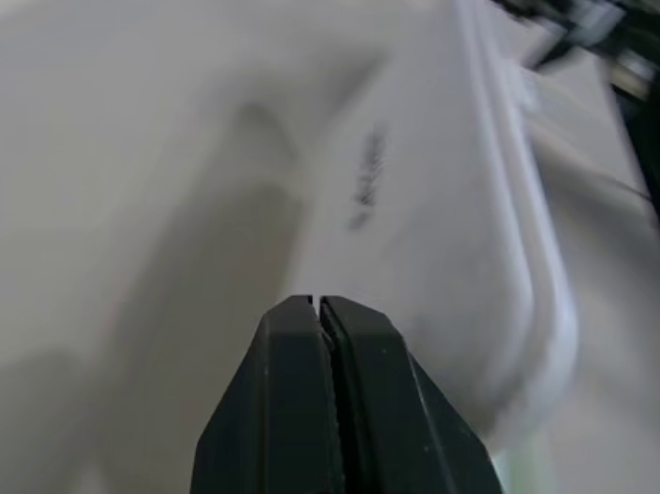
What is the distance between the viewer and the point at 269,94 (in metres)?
0.26

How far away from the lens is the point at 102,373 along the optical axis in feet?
0.46

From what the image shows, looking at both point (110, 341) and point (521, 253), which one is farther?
point (110, 341)

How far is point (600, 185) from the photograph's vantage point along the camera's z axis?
14.87 inches

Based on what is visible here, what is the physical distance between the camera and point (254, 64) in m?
0.28

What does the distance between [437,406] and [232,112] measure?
7.73 inches

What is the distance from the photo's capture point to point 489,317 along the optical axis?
0.09 metres

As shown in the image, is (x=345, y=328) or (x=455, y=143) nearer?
(x=345, y=328)

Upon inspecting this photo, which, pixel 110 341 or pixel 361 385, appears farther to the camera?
pixel 110 341

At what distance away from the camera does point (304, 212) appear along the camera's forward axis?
21.8 cm

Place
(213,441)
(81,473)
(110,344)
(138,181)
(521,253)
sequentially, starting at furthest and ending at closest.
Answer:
(138,181), (110,344), (81,473), (521,253), (213,441)

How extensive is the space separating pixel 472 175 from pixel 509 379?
0.150 ft

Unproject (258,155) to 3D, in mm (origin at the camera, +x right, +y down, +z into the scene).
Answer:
(-28, -35, 230)

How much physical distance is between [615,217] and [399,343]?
31.8 cm

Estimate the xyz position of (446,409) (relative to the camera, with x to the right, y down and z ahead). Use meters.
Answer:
(0.013, 0.018, 0.068)

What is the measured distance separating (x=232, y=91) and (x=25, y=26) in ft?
0.28

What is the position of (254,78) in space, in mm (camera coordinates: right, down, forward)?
(-34, -75, 268)

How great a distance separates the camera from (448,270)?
4.12 inches

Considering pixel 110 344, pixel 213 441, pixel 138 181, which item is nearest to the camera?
pixel 213 441

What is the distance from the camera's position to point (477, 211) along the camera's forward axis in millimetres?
107

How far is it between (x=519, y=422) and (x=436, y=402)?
2.0 cm

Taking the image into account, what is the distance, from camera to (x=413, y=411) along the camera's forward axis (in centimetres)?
6.5

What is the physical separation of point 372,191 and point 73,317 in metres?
0.08
